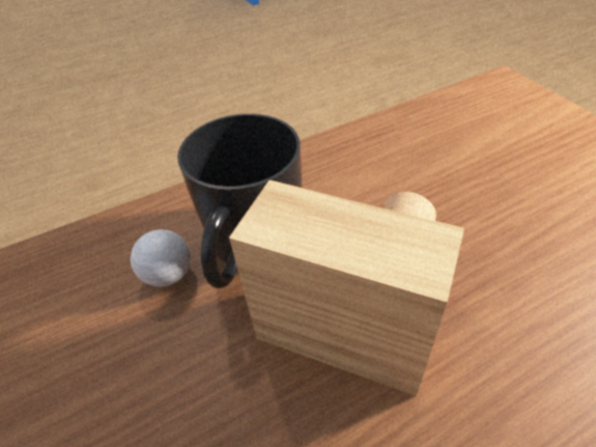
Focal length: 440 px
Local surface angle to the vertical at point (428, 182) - 90°
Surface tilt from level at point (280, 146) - 88°
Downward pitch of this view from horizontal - 47°
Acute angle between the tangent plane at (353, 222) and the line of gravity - 90°
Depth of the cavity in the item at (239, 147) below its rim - 8.7 cm
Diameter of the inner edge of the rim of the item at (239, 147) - 8.1 cm
